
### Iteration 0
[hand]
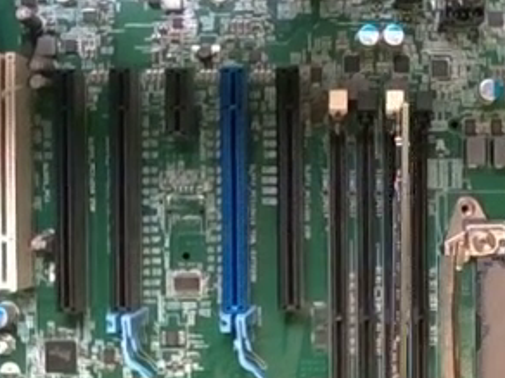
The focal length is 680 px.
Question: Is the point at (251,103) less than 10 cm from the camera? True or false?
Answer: False.

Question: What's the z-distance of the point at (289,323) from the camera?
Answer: Its depth is about 26.0 cm.

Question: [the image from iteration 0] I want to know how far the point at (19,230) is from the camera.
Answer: Approximately 25.9 cm.


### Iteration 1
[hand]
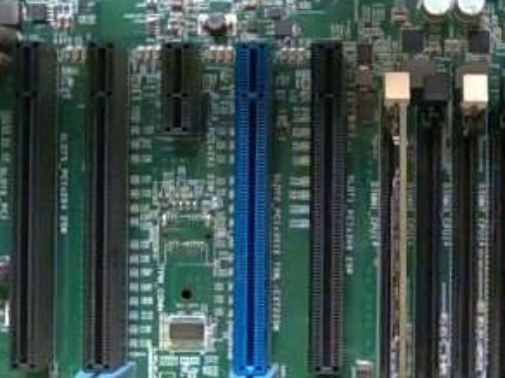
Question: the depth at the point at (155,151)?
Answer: The point at (155,151) sits about 19.9 cm away.

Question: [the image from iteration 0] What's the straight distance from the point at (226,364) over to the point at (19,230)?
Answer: It's about 9.0 cm.

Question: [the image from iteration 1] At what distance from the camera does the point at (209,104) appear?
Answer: Looks like 19.8 cm.

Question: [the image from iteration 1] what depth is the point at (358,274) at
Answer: It's 19.1 cm away.

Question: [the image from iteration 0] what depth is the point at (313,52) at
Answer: Depth: 26.0 cm.

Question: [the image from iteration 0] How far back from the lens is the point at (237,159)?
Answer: Roughly 25.2 cm from the viewpoint.

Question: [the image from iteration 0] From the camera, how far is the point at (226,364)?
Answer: Maybe 26.2 cm.

